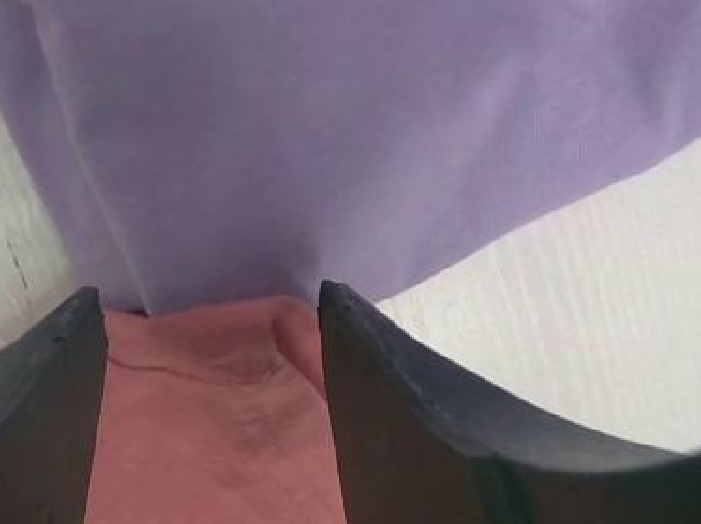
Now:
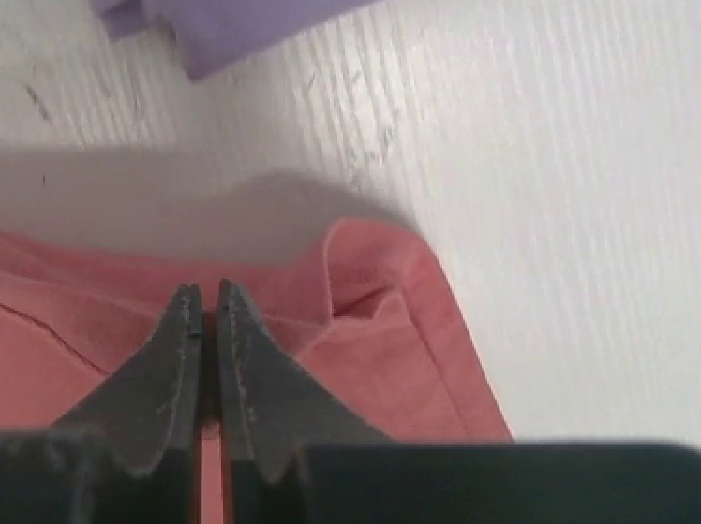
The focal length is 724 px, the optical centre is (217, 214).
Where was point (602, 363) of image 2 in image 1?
out of view
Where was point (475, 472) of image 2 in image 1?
on the gripper
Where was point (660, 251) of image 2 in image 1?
hidden
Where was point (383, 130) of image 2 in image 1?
hidden
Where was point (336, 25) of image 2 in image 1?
hidden
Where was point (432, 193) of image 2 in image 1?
hidden
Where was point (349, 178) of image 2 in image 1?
hidden
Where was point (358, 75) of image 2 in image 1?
hidden
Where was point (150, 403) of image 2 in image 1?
on the gripper
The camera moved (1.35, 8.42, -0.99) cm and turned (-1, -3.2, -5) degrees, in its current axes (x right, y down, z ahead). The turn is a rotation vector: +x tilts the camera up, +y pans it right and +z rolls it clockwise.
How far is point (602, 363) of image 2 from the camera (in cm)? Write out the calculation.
Match in image 1: out of view, so can't triangulate
Depth ≈ 23.7 cm
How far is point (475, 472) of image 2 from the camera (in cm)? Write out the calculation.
Match in image 1: it moves with the camera, so can't triangulate
Depth ≈ 3.1 cm
